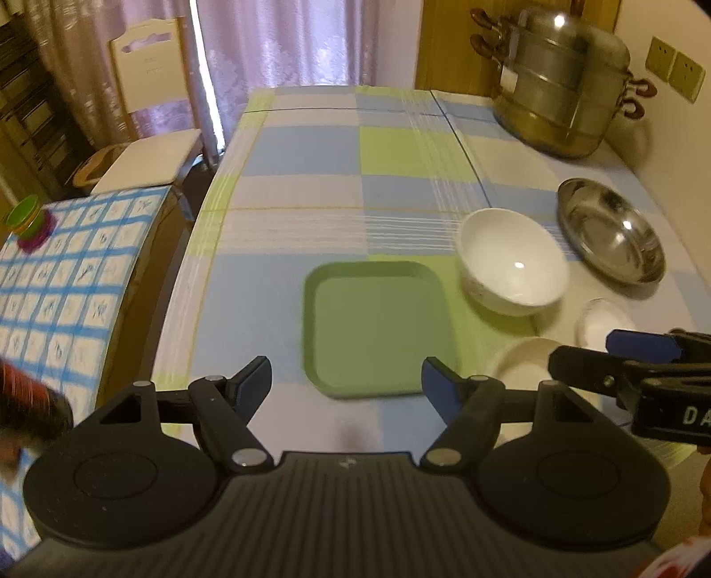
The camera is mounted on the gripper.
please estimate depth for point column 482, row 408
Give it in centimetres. 7.8 centimetres.
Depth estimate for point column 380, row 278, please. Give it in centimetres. 34.6 centimetres.
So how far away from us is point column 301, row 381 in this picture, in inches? 11.1 inches.
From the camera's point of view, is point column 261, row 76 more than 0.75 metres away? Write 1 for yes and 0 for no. 1
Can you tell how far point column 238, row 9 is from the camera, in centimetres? 105.0 centimetres.
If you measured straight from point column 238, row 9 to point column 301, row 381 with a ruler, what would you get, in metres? 1.581 metres.
